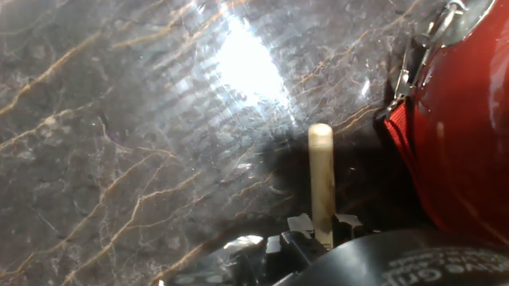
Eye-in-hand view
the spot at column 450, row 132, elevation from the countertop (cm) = 6.8
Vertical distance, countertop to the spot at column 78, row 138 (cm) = 0.0
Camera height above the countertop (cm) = 23.0
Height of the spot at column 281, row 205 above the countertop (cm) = 0.0
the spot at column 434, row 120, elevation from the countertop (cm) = 5.6
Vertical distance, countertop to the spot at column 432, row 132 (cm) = 5.4
